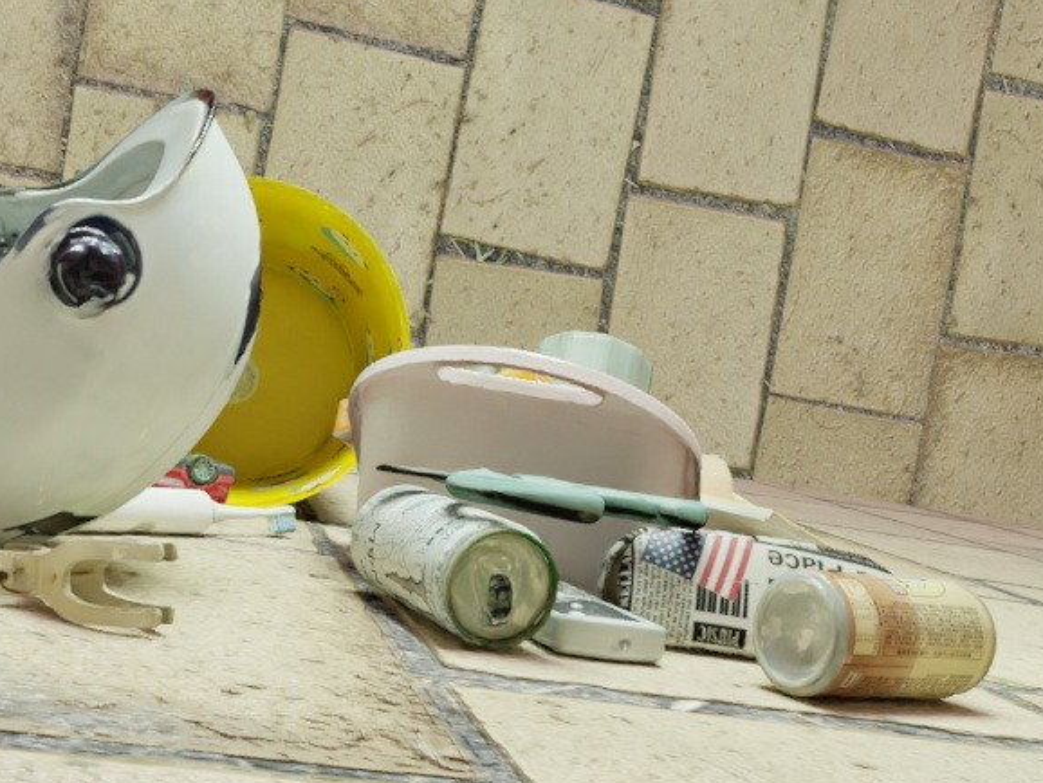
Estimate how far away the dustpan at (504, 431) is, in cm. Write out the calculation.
Edges: (352, 387), (697, 498)
Real size parallel to the image plane ≈ 21.7 cm
Size in the image = √((697 - 352)² + (498 - 387)²) = 362 px
Focal length ≈ 1660 px
Distance = focal length · real size / size in the image = 1660 · 21.7 / 362 = 99.5 cm
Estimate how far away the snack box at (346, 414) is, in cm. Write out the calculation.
Edges: (334, 435), (549, 375)
Real size parallel to the image plane ≈ 13.5 cm
Size in the image = √((549 - 334)² + (435 - 375)²) = 223 px
Distance = focal length · real size / size in the image = 1660 · 13.5 / 223 = 100.5 cm
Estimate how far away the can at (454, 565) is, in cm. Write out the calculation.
Edges: (353, 522), (553, 606)
Real size parallel to the image plane ≈ 10.5 cm
Size in the image = √((553 - 353)² + (606 - 522)²) = 217 px
Distance = focal length · real size / size in the image = 1660 · 10.5 / 217 = 80.3 cm
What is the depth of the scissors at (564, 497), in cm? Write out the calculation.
Edges: (381, 470), (708, 520)
Real size parallel to the image plane ≈ 16.5 cm
Size in the image = √((708 - 381)² + (520 - 470)²) = 331 px
Distance = focal length · real size / size in the image = 1660 · 16.5 / 331 = 82.7 cm
